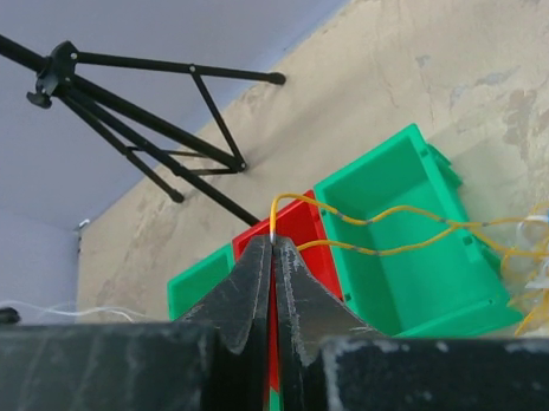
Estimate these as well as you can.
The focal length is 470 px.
- What is the distance between the camera and the spot at (309, 128)? Round it.
- Approximately 63 centimetres
- how far between the spot at (96, 117) and the spot at (227, 109)
Round it.
- Approximately 31 centimetres
- Quick one: how much further out is the spot at (135, 50) than the spot at (160, 128)? Round it.
- Approximately 13 centimetres
- How far is the spot at (21, 266) located from the spot at (309, 128)? Round it.
- Approximately 67 centimetres
- In this picture, how far from the camera is the spot at (421, 376)? Round it.
- Approximately 3 centimetres
- Is the spot at (227, 109) less than 44 centimetres away from where the picture was taken? (Y/N)
- N
